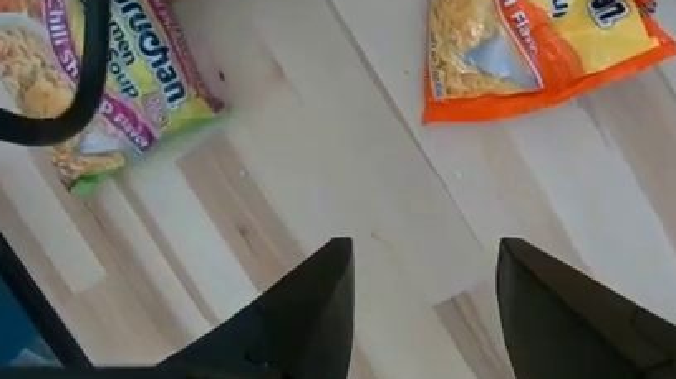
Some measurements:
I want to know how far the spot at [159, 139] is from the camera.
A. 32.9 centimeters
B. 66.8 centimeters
A
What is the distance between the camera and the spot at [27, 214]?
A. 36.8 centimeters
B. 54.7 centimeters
A
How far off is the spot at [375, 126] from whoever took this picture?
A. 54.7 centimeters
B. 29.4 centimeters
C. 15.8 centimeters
B
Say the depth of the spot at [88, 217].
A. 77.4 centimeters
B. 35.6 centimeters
B
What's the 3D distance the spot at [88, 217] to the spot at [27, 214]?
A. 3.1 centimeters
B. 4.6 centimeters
B
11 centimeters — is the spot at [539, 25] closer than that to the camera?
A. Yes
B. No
B
